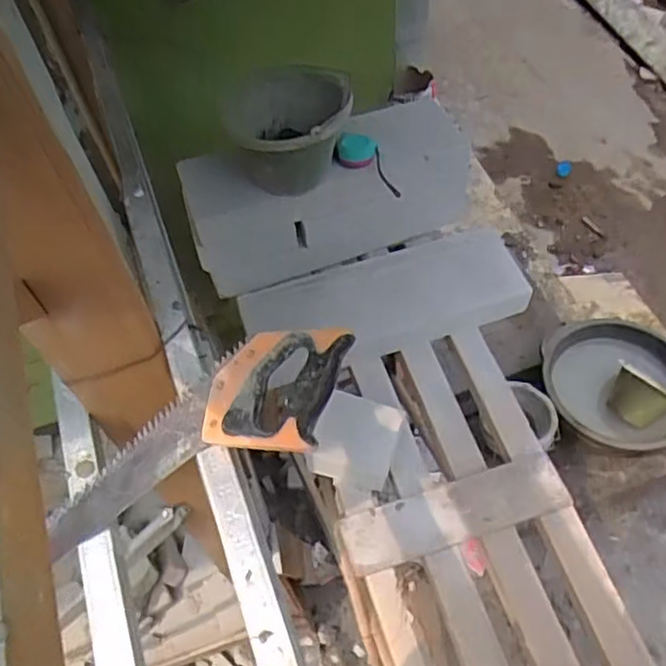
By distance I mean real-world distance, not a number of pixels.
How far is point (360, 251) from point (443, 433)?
0.449m

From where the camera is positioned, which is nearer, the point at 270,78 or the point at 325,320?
the point at 270,78

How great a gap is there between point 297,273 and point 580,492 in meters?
1.564

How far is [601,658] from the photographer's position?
1.040 m

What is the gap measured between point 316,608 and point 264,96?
1706 millimetres

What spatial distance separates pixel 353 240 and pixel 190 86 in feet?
1.497

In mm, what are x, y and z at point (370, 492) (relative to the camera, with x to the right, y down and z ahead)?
(70, 297, 1187)

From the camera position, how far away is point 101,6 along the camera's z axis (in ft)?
3.896

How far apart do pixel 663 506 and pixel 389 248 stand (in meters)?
1.762

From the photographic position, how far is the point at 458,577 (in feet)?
3.655

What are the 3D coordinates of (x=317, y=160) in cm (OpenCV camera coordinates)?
(-2.8, -31.5, 116.9)

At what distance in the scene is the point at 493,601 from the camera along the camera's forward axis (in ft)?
3.586

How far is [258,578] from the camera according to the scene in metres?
0.550

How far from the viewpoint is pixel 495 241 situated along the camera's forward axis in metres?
1.500

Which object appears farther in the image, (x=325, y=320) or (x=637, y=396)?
(x=637, y=396)

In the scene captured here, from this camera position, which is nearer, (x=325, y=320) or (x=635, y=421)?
(x=325, y=320)

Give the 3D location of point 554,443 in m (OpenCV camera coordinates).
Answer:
(0.793, 0.394, 2.284)

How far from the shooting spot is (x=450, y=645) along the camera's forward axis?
105.8 centimetres

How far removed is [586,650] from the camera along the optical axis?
3.440 feet

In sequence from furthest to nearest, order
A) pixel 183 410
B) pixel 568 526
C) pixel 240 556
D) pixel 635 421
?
pixel 635 421 > pixel 568 526 > pixel 183 410 > pixel 240 556

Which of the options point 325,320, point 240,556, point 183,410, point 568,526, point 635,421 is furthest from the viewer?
point 635,421

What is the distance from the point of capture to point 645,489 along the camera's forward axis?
2.426 meters

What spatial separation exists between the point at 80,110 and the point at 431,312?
2.789 ft
